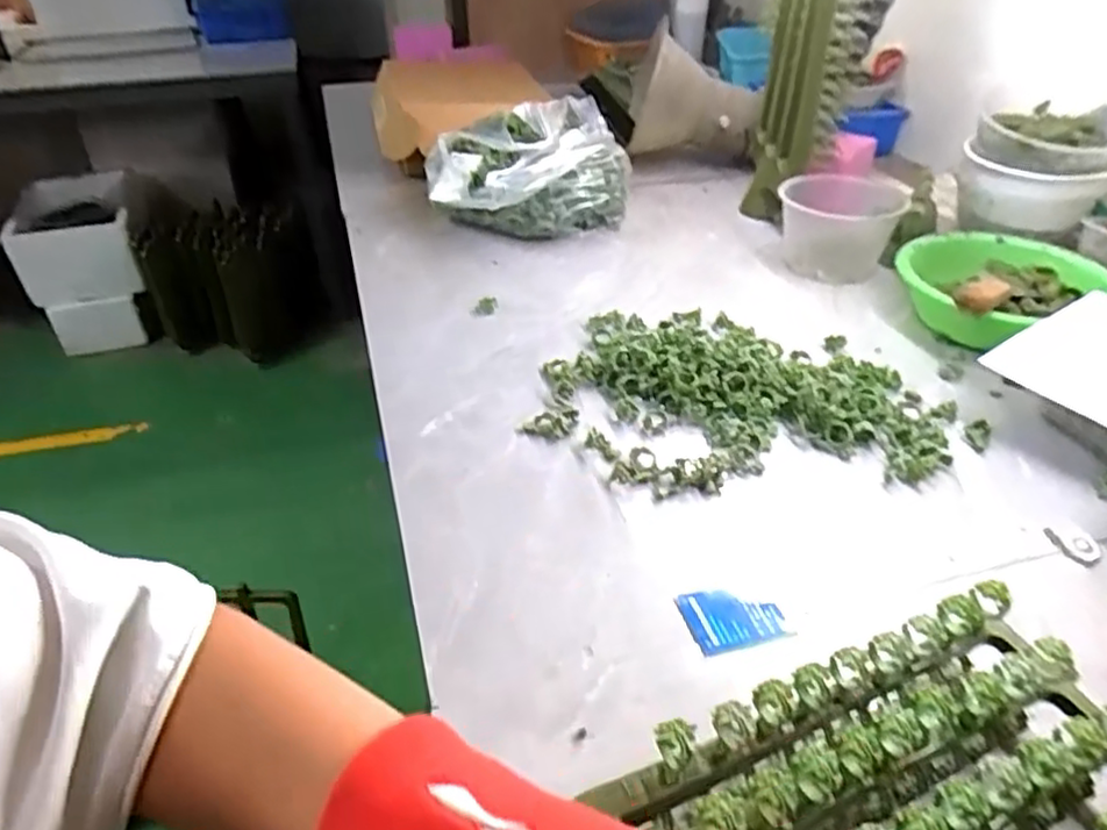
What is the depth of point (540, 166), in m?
0.93
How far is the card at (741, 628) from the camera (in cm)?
48.1
